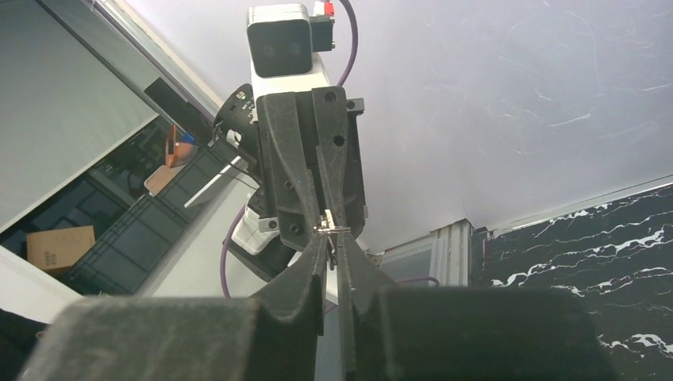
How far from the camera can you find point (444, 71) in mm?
593

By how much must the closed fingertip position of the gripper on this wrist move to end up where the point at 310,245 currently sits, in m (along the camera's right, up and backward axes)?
(-0.001, -0.001, 0.027)

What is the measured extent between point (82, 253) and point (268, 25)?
244.0 cm

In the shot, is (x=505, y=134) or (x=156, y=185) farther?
(x=156, y=185)

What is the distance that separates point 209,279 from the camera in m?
2.318

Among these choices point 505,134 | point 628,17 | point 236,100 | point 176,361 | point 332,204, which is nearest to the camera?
point 176,361

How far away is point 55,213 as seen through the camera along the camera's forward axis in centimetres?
213.2

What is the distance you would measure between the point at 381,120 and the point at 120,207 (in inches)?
90.79

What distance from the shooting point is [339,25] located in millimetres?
592

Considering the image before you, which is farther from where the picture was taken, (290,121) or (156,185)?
(156,185)

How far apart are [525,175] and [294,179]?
24.60 inches

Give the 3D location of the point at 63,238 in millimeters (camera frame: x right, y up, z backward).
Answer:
(-1658, -269, -2058)

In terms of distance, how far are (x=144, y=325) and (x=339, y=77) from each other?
0.667 m

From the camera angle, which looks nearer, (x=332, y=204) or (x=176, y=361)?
(x=176, y=361)

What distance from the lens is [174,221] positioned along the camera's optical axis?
7.739ft

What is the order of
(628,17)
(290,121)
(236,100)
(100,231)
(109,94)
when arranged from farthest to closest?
(109,94)
(100,231)
(628,17)
(236,100)
(290,121)

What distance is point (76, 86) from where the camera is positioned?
244.8cm

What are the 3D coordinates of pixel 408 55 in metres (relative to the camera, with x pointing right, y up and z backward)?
(0.123, 0.239, -0.591)

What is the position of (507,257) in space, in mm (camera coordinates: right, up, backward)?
(326, -122, -656)

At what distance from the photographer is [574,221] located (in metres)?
0.611

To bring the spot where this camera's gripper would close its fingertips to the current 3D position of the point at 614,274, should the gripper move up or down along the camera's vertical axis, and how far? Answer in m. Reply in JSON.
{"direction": "down", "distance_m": 0.102}

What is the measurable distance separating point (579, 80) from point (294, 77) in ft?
1.705

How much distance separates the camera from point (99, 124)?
8.059 feet

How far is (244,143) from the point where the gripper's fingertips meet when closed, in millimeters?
190

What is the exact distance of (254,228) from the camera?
515mm

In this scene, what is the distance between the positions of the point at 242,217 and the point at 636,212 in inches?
24.39

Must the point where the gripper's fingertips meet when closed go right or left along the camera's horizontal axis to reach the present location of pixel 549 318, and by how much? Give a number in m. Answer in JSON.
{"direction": "right", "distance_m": 0.028}
